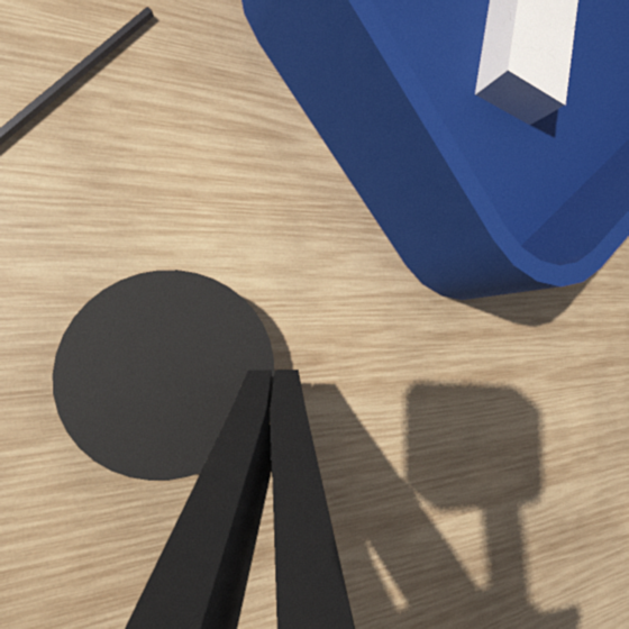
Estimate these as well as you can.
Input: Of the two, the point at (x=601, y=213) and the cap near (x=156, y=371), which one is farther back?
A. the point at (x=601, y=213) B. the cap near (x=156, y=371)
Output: A
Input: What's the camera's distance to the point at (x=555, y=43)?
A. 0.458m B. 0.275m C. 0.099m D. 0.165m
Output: D
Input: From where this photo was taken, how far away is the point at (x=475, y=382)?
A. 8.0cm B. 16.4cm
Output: B
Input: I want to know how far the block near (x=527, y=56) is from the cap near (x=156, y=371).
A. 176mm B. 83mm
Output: A
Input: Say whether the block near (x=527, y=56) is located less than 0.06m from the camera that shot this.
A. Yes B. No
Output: B
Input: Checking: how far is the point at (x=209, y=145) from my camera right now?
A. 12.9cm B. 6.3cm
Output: A
